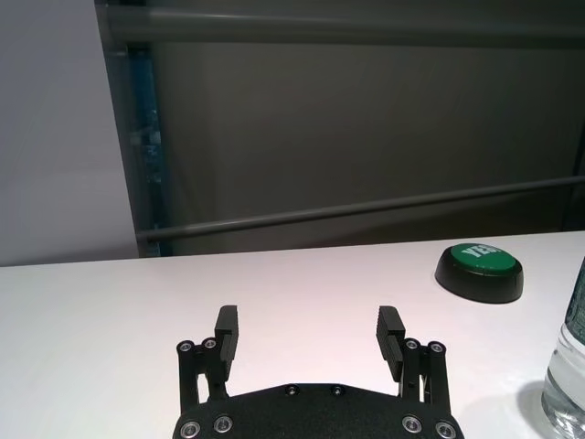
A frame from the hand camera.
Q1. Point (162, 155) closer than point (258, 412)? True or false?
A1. false

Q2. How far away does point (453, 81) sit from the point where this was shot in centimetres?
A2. roughly 91.5 cm

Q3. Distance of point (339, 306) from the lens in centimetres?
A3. roughly 34.3 cm

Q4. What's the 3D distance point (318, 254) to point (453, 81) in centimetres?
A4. roughly 72.3 cm

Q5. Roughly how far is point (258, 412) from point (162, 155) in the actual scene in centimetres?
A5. roughly 78.5 cm

